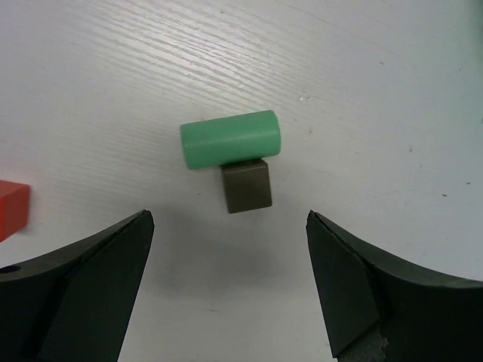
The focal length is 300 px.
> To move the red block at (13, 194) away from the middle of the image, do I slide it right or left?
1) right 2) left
2
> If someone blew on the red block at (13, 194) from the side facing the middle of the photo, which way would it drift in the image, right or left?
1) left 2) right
1
